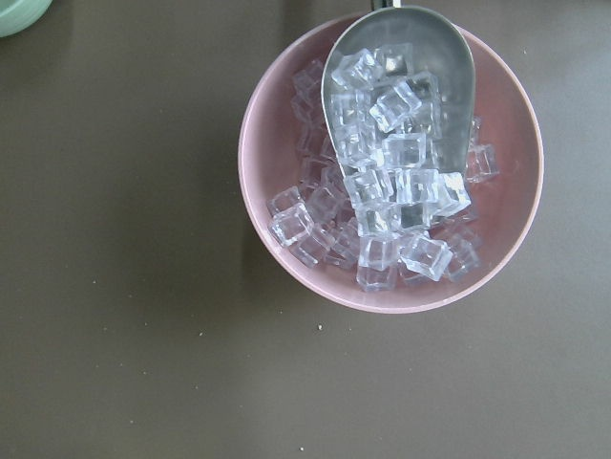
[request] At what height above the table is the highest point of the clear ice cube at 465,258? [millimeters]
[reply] 79
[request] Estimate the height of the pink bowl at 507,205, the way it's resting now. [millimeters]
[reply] 95
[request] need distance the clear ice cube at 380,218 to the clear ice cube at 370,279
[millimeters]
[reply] 51
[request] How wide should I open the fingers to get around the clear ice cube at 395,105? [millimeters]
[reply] 29
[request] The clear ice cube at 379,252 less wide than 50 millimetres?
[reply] yes
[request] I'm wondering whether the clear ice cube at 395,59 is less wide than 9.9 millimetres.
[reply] no
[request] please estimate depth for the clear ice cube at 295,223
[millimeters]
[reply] 307
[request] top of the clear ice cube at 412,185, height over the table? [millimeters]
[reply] 95
